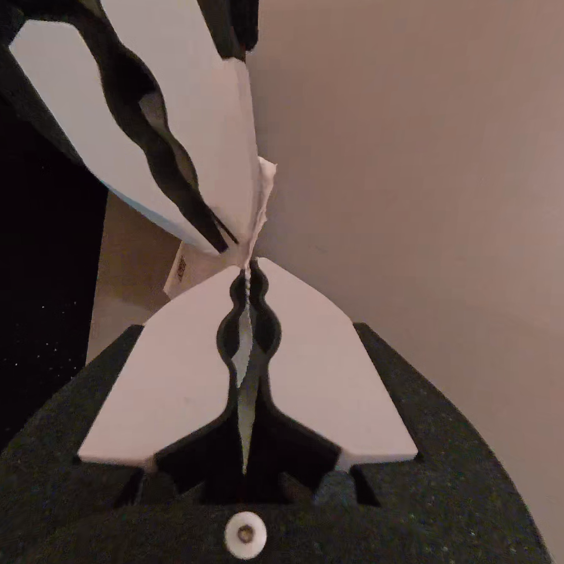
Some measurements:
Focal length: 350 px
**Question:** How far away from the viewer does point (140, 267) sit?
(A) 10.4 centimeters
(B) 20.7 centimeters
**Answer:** (B)

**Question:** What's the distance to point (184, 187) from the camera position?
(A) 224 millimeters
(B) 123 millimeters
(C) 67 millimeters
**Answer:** (B)

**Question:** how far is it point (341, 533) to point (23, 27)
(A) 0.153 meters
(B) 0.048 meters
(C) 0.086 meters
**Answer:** (A)

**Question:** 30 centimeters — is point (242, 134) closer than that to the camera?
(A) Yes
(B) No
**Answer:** (A)

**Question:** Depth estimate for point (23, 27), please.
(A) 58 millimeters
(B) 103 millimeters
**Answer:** (B)

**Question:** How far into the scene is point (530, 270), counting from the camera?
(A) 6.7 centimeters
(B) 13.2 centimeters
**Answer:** (B)

